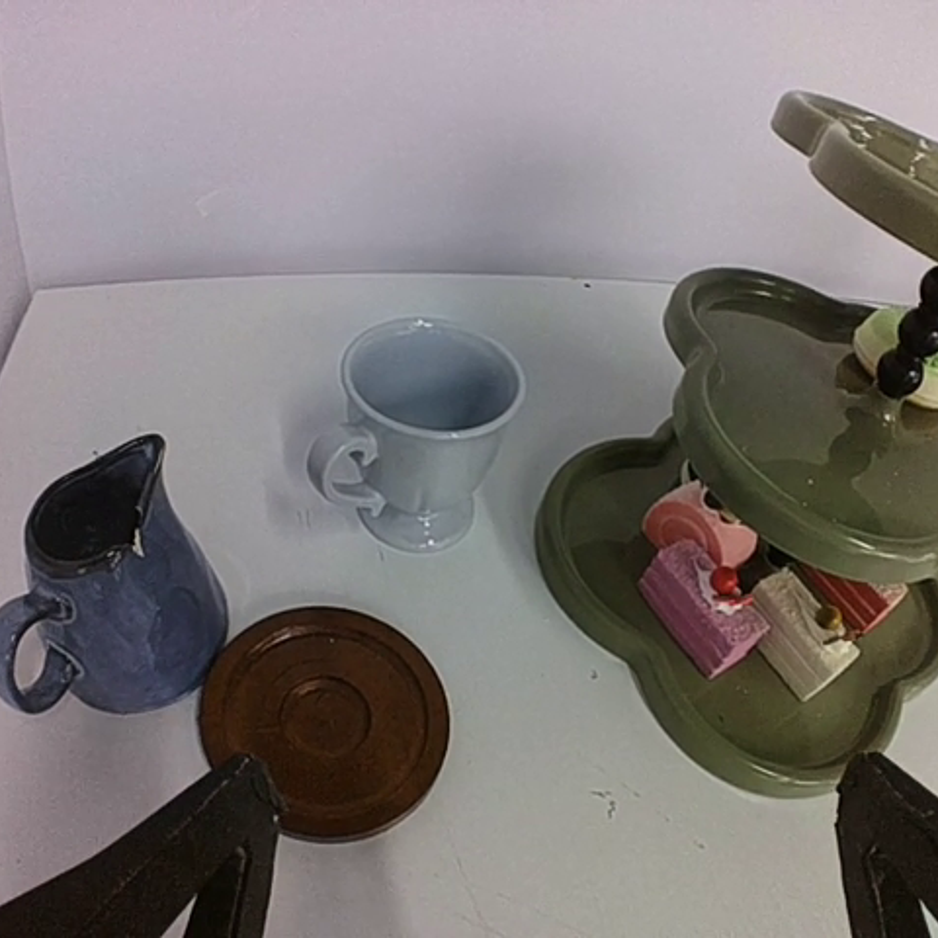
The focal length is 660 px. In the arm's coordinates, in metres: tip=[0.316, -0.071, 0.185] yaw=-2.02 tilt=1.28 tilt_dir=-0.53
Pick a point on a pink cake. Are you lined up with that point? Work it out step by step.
Pink cake: pixel (682, 516)
Spot straight below the gripper: (443, 929)
Offset right in the picture ≈ 0.105 m
Offset up in the picture ≈ 0.213 m
Picture right, in the arm's axes = (cos(yaw), sin(yaw)) = (cos(-2.02), sin(-2.02)) = (-0.434, -0.901)
Picture up, in the arm's axes = (-sin(yaw), cos(yaw)) = (0.901, -0.434)
Move = offset right * picture right + offset up * picture up = 0.105 * (-0.434, -0.901) + 0.213 * (0.901, -0.434) = (0.146, -0.187) m
Target = tip + move = (0.316, -0.071) + (0.146, -0.187) = (0.462, -0.258) m
Distance to move = sqrt(0.146^2 + (-0.187)^2) = 0.237 m
Lined up (within 0.02 m)? 0.237 >= 0.02, so no
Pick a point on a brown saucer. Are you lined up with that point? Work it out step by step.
Brown saucer: pixel (321, 692)
Spot straight below the gripper: (443, 929)
Offset right in the picture ≈ -0.065 m
Offset up in the picture ≈ 0.095 m
Picture right, in the arm's axes = (cos(yaw), sin(yaw)) = (cos(-2.02), sin(-2.02)) = (-0.434, -0.901)
Picture up, in the arm's axes = (-sin(yaw), cos(yaw)) = (0.901, -0.434)
Move = offset right * picture right + offset up * picture up = -0.065 * (-0.434, -0.901) + 0.095 * (0.901, -0.434) = (0.114, 0.017) m
Target = tip + move = (0.316, -0.071) + (0.114, 0.017) = (0.430, -0.054) m
Distance to move = sqrt(0.114^2 + 0.017^2) = 0.115 m
Lined up (within 0.02 m)? 0.115 >= 0.02, so no
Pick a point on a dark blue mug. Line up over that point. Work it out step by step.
Dark blue mug: pixel (126, 606)
Spot straight below the gripper: (443, 929)
Offset right in the picture ≈ -0.141 m
Offset up in the picture ≈ 0.084 m
Picture right, in the arm's axes = (cos(yaw), sin(yaw)) = (cos(-2.02), sin(-2.02)) = (-0.434, -0.901)
Picture up, in the arm's axes = (-sin(yaw), cos(yaw)) = (0.901, -0.434)
Move = offset right * picture right + offset up * picture up = -0.141 * (-0.434, -0.901) + 0.084 * (0.901, -0.434) = (0.137, 0.091) m
Target = tip + move = (0.316, -0.071) + (0.137, 0.091) = (0.453, 0.020) m
Distance to move = sqrt(0.137^2 + 0.091^2) = 0.164 m
Already lined up (within 0.02 m)? 0.164 >= 0.02, so no
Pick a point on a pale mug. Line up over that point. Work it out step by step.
Pale mug: pixel (434, 389)
Spot straight below the gripper: (443, 929)
Offset right in the picture ≈ -0.040 m
Offset up in the picture ≈ 0.243 m
Picture right, in the arm's axes = (cos(yaw), sin(yaw)) = (cos(-2.02), sin(-2.02)) = (-0.434, -0.901)
Picture up, in the arm's axes = (-sin(yaw), cos(yaw)) = (0.901, -0.434)
Move = offset right * picture right + offset up * picture up = -0.040 * (-0.434, -0.901) + 0.243 * (0.901, -0.434) = (0.236, -0.069) m
Target = tip + move = (0.316, -0.071) + (0.236, -0.069) = (0.552, -0.140) m
Distance to move = sqrt(0.236^2 + (-0.069)^2) = 0.246 m
Already lined up (within 0.02 m)? 0.246 >= 0.02, so no
